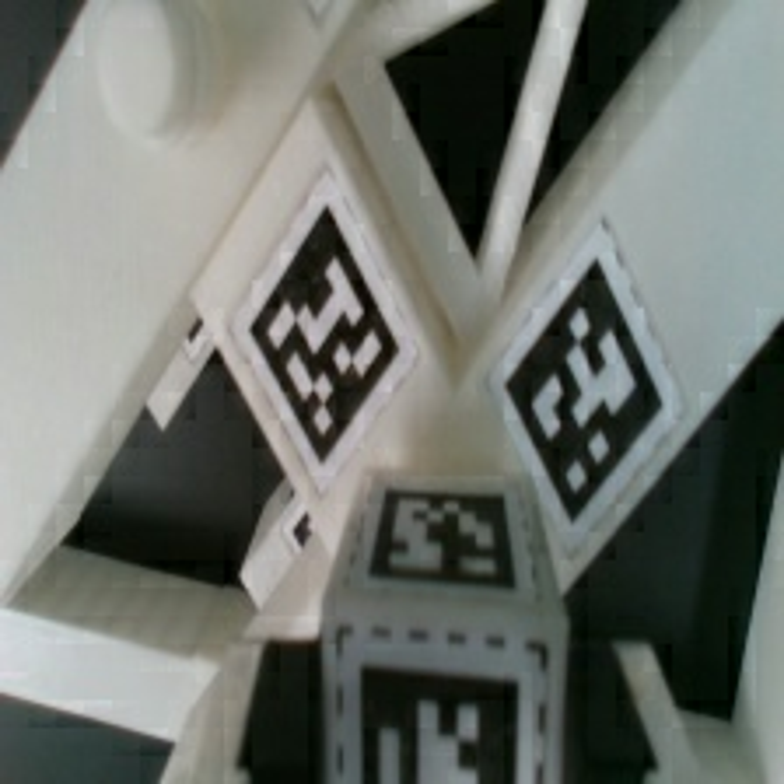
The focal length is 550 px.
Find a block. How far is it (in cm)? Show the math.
Position in the image: (446, 631)
Edges: (323, 630), (565, 630)
Apparent size = 565 − 323 = 242 px
True size ≈ 2.9 cm
Distance from the camera = focal length × true size / apparent size = 550 × 2.9 / 242 = 6.6 cm
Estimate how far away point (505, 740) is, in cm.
6.7
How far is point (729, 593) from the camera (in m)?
0.206
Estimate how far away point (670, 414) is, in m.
0.101
